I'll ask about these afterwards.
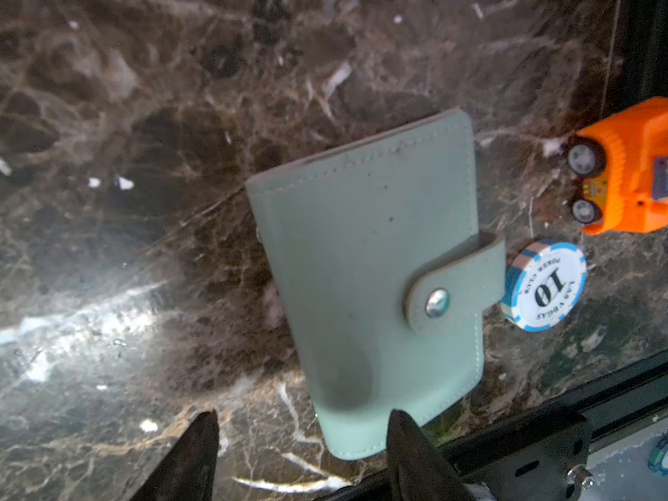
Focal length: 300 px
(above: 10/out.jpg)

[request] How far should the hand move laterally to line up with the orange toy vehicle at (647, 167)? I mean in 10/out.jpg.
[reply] Right 12.1 cm
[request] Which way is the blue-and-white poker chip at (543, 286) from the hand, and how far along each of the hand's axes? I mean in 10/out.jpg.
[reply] Right 10.8 cm; up 1.6 cm; forward 5.0 cm
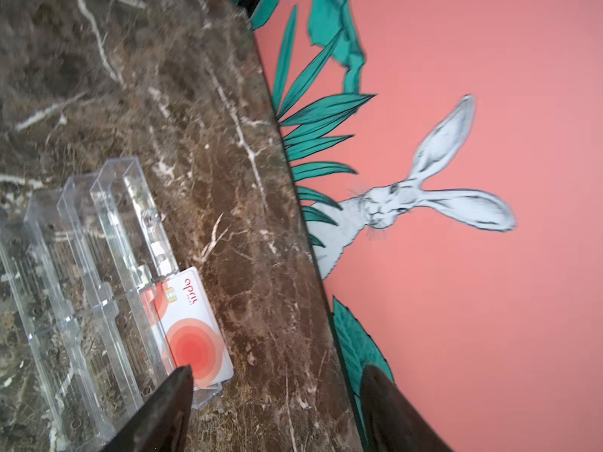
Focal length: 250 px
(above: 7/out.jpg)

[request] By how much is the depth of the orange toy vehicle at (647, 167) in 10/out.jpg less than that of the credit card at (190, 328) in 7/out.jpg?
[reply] 9.9 cm
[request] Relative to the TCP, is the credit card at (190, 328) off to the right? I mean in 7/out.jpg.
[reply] Nope
